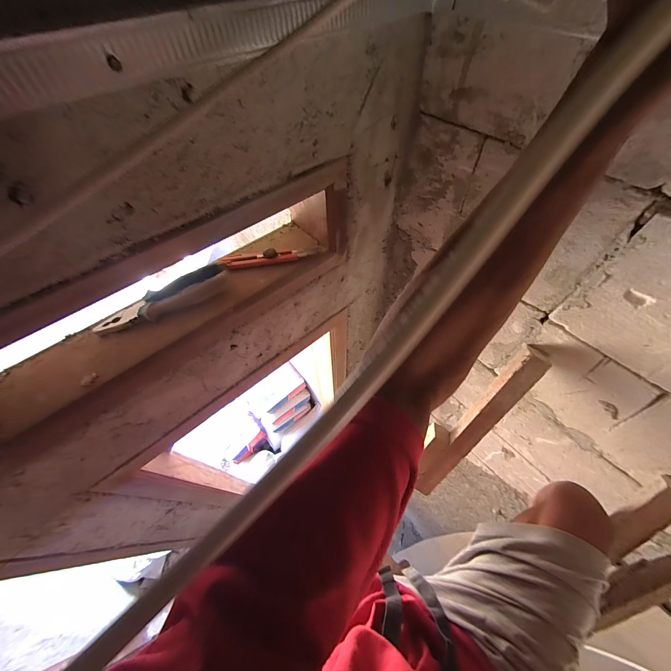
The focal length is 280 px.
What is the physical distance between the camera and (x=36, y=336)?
399 millimetres

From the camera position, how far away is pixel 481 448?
863 millimetres

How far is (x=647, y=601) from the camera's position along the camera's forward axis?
44.0 centimetres

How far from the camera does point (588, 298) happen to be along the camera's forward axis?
15.22 inches

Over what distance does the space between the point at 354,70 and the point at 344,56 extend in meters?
0.022

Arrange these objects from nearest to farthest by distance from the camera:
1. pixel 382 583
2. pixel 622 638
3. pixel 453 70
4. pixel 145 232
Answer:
pixel 145 232, pixel 453 70, pixel 382 583, pixel 622 638

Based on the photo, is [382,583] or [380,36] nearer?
[380,36]

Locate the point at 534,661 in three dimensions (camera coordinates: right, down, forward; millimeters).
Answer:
(263, 430, 372)

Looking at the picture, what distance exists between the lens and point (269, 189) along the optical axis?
1.137 feet

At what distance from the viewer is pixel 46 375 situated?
1.301ft

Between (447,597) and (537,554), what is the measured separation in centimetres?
15.5

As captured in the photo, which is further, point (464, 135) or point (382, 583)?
point (382, 583)

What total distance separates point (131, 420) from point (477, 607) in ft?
1.979

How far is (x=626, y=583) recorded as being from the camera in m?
0.470

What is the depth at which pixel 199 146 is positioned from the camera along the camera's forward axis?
267mm

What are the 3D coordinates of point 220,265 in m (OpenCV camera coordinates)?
(-0.189, -0.116, 0.464)

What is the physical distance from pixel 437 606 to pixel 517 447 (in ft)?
1.424

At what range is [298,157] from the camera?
1.123 feet

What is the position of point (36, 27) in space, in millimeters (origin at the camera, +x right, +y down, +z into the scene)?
(-184, -190, 173)

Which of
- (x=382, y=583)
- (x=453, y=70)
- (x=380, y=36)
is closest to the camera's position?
(x=380, y=36)

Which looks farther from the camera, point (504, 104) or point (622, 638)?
point (622, 638)

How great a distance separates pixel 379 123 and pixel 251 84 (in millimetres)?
210

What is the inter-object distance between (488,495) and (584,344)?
0.833 metres
